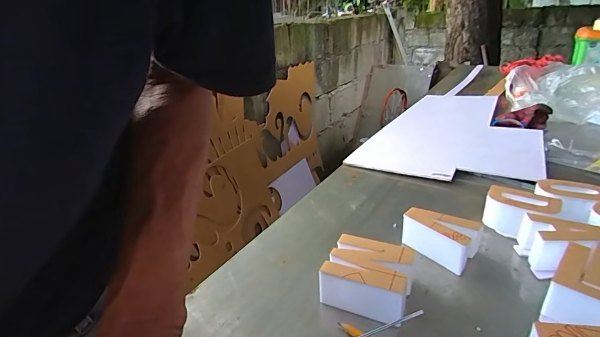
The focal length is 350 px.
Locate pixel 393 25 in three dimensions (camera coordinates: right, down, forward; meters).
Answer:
(0.712, -1.090, 2.691)

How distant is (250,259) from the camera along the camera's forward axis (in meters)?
0.44

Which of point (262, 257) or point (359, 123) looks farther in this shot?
point (359, 123)

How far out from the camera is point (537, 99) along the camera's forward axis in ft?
3.09

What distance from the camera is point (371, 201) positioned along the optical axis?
548 millimetres

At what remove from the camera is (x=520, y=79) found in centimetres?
102.8

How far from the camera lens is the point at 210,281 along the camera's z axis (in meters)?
0.41

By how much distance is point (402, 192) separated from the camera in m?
0.59

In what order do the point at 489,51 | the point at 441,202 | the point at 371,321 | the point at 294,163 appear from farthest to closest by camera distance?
the point at 489,51 → the point at 294,163 → the point at 441,202 → the point at 371,321

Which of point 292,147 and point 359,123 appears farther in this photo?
point 359,123

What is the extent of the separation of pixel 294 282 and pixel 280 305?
1.35 inches

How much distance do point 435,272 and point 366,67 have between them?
7.587 feet

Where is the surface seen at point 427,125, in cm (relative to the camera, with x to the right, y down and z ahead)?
(44.1, -14.9, 121.7)

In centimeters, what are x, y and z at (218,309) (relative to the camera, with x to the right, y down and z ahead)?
(-8.5, 14.7, 36.7)

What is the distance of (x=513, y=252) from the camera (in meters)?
0.44

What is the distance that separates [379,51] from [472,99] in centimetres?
173.6

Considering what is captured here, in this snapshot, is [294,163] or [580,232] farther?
[294,163]

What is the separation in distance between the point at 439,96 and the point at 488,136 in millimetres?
352

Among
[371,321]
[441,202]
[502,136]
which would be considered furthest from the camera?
[502,136]

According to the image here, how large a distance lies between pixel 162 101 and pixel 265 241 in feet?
0.77

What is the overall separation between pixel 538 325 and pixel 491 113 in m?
0.75

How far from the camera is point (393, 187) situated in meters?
0.61

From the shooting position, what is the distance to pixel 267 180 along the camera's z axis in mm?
1608
